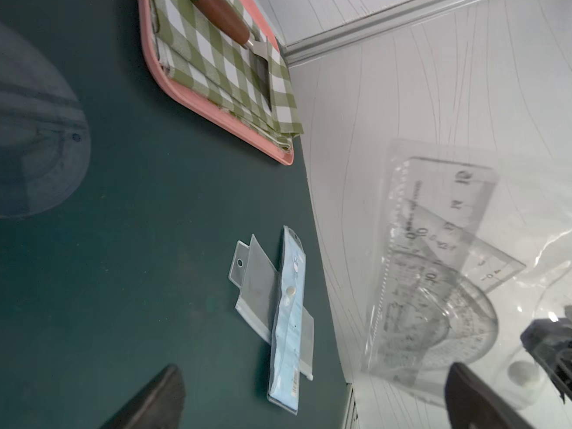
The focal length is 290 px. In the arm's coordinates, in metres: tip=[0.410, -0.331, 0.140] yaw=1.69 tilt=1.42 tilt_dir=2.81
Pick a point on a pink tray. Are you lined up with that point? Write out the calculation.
Pink tray: pixel (181, 94)
Going straight down, the gripper lands at: (34, 397)
Gap right in the picture ≈ -0.002 m
Gap up in the picture ≈ 0.201 m
Picture right, in the arm's axes = (cos(yaw), sin(yaw)) = (cos(1.69), sin(1.69)) = (-0.119, 0.993)
Picture up, in the arm's axes = (-sin(yaw), cos(yaw)) = (-0.993, -0.119)
Move = gap right × picture right + gap up × picture up = -0.002 × (-0.119, 0.993) + 0.201 × (-0.993, -0.119) = (-0.199, -0.026) m
New position = tip + move = (0.410, -0.331) + (-0.199, -0.026) = (0.211, -0.357) m
Distance to move = √((-0.199)² + (-0.026)²) = 0.201 m
Lined up (within 0.02 m)? 0.201 ≥ 0.02, so no
